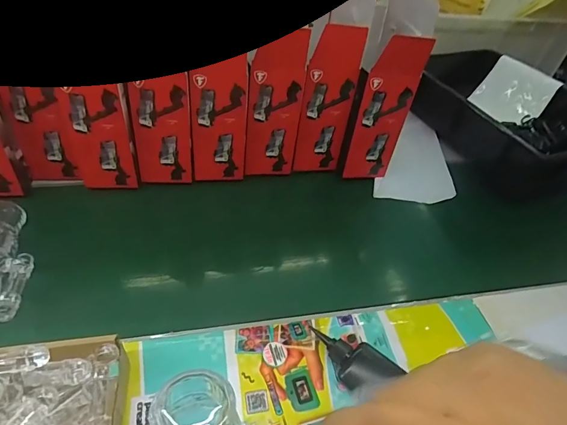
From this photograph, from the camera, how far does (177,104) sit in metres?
0.577

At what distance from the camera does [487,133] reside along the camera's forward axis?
70.1 cm

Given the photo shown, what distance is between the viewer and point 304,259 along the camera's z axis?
0.845 m

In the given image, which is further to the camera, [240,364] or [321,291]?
[321,291]

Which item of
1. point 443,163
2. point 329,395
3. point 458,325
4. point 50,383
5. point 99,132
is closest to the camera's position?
point 50,383

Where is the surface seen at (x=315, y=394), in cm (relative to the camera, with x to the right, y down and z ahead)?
(3.6, 20.4, 43.5)

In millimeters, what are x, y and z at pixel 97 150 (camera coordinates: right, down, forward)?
(-288, -95, 598)

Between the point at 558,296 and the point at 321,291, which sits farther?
the point at 321,291

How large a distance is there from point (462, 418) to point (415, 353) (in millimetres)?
367

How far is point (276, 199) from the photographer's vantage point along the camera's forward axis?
79.0 centimetres

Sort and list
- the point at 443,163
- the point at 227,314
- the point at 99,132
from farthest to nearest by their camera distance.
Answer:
the point at 227,314
the point at 443,163
the point at 99,132

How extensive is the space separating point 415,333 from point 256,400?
21.9cm

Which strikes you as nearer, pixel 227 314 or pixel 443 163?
pixel 443 163

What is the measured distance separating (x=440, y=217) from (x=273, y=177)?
12.89 inches

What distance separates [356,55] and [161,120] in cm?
31.3

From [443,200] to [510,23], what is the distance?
0.571 meters

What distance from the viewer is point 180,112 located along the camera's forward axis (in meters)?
0.586

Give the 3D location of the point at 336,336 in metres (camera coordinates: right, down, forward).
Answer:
(0.065, 0.154, 0.479)

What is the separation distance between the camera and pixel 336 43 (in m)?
0.575

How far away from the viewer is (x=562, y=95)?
763mm

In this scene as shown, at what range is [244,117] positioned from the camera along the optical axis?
2.023ft

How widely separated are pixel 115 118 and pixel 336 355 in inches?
17.56

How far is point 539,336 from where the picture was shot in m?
0.518
